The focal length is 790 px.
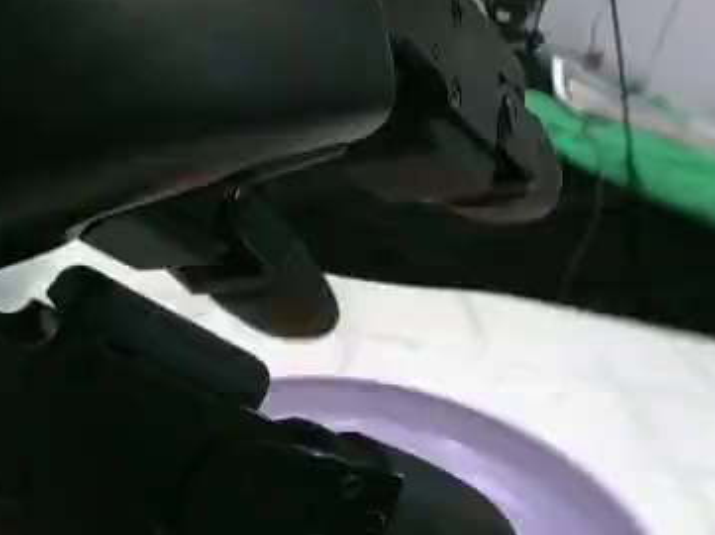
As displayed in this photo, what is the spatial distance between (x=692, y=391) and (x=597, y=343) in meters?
0.073

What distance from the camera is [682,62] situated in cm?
210.2

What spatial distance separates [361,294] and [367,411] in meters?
0.191

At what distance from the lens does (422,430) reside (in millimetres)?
351

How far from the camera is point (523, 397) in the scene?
44.3cm

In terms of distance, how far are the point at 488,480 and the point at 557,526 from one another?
0.037 m

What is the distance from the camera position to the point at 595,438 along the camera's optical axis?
0.415 m

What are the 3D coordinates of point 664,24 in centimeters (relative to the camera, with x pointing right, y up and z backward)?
(81.5, 64.6, -207.3)

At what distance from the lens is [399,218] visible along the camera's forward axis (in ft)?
2.705

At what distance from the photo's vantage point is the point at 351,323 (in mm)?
483

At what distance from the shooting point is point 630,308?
86.1cm

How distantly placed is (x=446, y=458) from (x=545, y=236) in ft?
1.745

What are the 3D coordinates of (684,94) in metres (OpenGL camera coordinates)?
(0.896, 0.477, -2.125)

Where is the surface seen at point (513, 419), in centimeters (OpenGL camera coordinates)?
(8.5, -8.3, -41.6)

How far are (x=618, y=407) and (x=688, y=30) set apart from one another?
75.26 inches

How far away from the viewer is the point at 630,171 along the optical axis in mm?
819

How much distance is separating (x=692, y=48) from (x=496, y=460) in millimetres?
2055

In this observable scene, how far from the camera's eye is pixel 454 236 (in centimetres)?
83.2
